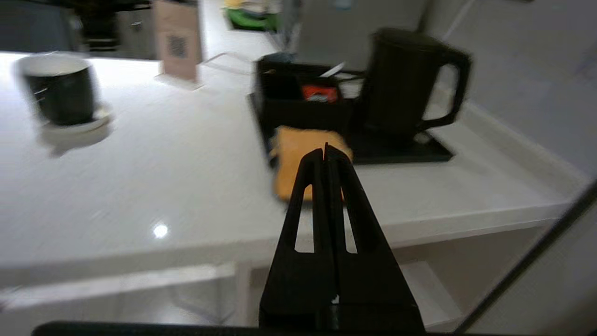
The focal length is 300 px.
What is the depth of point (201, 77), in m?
0.656
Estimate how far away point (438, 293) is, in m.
0.803
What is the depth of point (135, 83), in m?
0.593
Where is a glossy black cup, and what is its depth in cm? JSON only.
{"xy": [54, 73], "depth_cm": 42.6}
